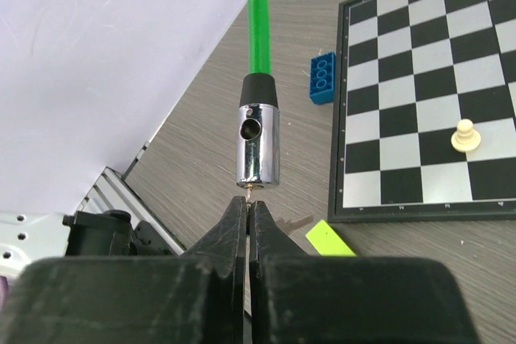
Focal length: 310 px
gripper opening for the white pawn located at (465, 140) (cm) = 2
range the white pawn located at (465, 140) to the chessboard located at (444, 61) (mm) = 102
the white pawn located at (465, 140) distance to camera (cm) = 26
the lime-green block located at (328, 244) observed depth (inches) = 12
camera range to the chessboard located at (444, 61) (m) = 0.31
